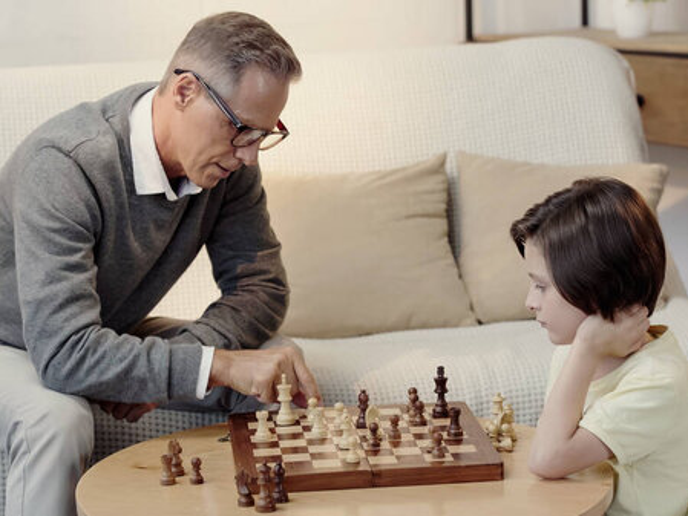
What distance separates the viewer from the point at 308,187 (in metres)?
2.75

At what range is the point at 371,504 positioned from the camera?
1.59m

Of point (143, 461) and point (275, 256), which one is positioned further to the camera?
point (275, 256)

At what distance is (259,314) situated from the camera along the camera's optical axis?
2.28 m

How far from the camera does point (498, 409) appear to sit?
1.86m

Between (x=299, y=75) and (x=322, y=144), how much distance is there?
34.4 inches

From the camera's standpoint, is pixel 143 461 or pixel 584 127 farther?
pixel 584 127

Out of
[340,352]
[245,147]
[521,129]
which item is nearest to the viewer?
[245,147]

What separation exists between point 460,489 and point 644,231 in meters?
0.40

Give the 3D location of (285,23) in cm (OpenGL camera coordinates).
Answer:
(-16, 64, -351)

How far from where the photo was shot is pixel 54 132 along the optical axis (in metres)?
2.07

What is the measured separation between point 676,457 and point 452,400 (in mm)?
665

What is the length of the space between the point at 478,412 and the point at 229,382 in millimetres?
579

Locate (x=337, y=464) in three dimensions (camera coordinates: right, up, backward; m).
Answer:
(-0.01, -0.27, -1.69)

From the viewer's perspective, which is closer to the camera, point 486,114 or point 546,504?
point 546,504

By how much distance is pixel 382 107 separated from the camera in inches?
115

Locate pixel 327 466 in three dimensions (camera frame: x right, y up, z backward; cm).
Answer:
(-2, -27, -168)

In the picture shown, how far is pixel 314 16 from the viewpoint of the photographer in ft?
11.7

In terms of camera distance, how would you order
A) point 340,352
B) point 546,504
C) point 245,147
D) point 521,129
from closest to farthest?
point 546,504
point 245,147
point 340,352
point 521,129

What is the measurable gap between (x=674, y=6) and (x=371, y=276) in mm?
1793

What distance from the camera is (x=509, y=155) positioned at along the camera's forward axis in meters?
2.92

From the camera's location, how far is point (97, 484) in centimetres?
169

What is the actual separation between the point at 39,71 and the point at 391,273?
2.94 feet
